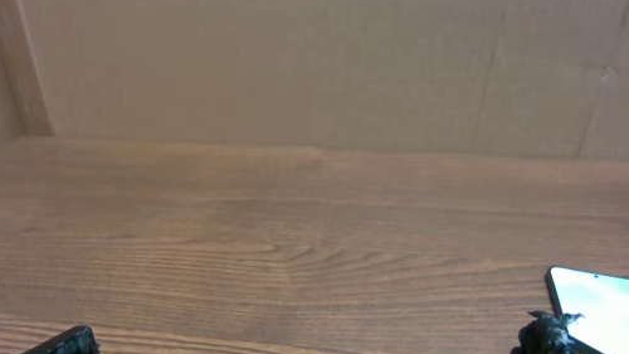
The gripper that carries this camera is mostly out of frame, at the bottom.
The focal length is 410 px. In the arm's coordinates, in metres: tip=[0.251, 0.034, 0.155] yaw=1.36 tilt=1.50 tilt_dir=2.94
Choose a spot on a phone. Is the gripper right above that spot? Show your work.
Phone: at (622, 326)
Where the gripper would land: below the picture
Offset right in the picture ≈ 0.244 m
Offset up in the picture ≈ 0.153 m
Picture right, in the arm's axes = (cos(yaw), sin(yaw)) = (cos(1.36), sin(1.36)) = (0.209, 0.978)
Picture up, in the arm's axes = (-sin(yaw), cos(yaw)) = (-0.978, 0.209)
Move = offset right * picture right + offset up * picture up = 0.244 * (0.209, 0.978) + 0.153 * (-0.978, 0.209) = (-0.099, 0.271) m
Target = tip + move = (0.251, 0.034) + (-0.099, 0.271) = (0.152, 0.305) m
Length of the move = sqrt((-0.099)^2 + 0.271^2) = 0.289 m
Lined up (within 0.02 m)? 0.289 >= 0.02, so no
